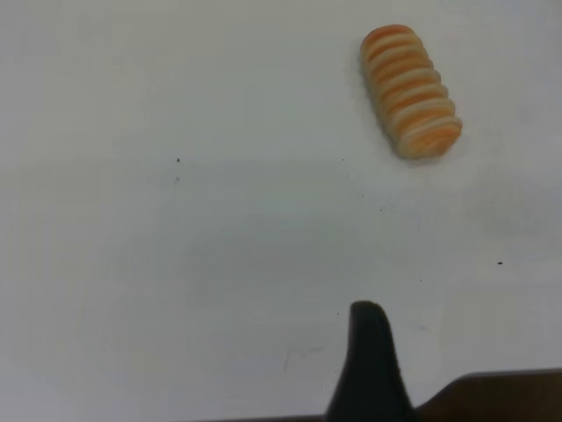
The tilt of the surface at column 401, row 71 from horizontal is 15 degrees.
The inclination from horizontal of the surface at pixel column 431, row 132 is 22 degrees.
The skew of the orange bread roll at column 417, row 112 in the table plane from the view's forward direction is 12 degrees.
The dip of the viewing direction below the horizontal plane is 63 degrees.
